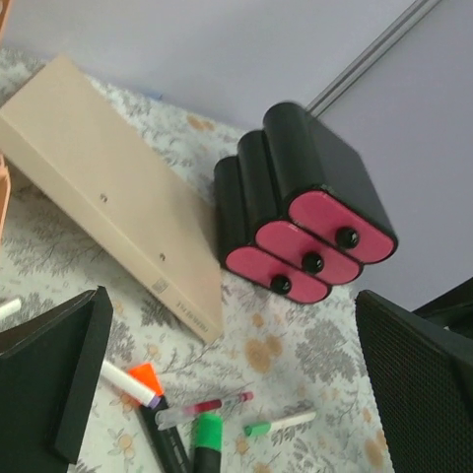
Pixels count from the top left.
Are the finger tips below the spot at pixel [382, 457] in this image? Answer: no
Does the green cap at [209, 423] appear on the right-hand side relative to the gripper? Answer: no
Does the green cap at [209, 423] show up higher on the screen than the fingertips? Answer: no
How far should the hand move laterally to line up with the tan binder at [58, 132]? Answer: left: 15.8 cm
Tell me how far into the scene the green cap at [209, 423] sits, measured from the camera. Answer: approx. 40.0 cm
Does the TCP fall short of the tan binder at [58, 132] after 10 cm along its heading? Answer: yes
